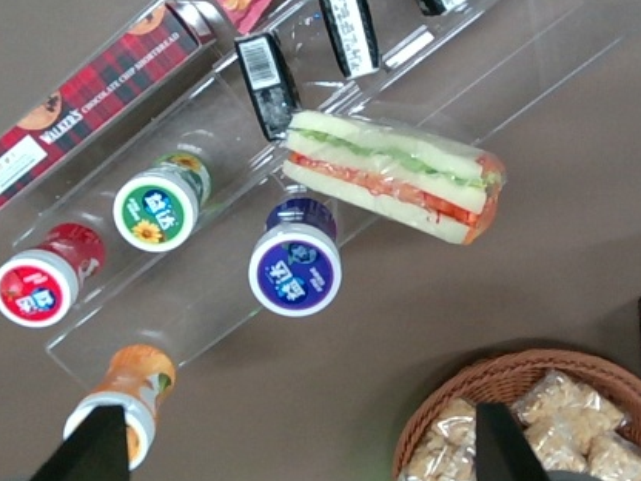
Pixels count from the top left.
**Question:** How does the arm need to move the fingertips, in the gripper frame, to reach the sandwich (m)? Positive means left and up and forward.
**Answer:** [-0.059, 0.042, 0.182]

